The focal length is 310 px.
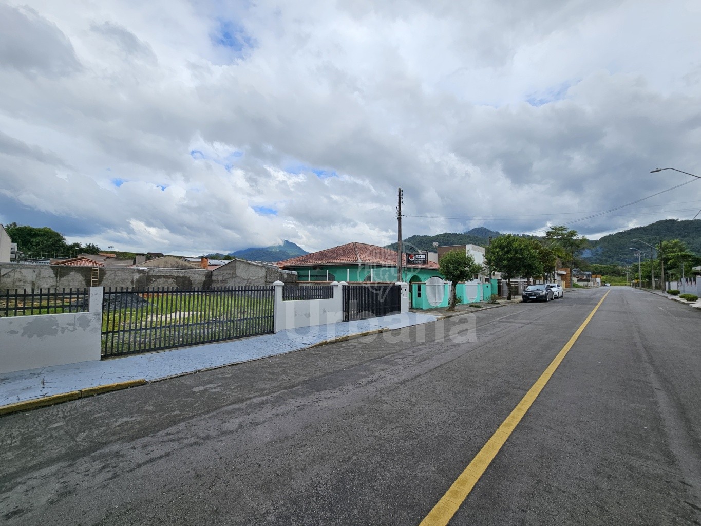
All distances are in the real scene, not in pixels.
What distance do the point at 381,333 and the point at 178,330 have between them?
21.3 feet

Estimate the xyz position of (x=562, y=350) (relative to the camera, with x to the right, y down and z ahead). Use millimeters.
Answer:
(5459, 2241, 7926)

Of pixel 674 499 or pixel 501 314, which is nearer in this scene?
pixel 674 499

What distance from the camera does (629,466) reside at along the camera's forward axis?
295cm

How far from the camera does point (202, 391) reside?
522 cm

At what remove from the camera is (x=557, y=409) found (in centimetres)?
425

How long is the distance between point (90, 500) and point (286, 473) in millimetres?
1601

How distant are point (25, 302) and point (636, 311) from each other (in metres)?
26.3

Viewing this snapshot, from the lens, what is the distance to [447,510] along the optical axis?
234cm

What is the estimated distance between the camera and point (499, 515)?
90.4 inches

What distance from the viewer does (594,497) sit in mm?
2508

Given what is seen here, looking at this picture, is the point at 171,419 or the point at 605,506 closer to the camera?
the point at 605,506

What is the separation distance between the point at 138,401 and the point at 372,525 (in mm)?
4383

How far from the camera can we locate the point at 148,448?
3.39m

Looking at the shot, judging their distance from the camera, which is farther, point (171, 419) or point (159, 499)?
point (171, 419)

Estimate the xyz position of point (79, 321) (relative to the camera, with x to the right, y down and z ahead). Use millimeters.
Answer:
(-5692, 1226, 6477)

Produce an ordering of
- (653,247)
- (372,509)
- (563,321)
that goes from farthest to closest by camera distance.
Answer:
(653,247) > (563,321) > (372,509)

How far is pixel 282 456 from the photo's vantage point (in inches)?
124

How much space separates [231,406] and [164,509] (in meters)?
2.16

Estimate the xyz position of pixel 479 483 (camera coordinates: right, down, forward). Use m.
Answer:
(1.12, 1.91, 2.67)

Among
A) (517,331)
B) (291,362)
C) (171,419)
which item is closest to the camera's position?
(171,419)

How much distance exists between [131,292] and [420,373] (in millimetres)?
6127

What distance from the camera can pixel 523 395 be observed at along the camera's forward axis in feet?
15.6
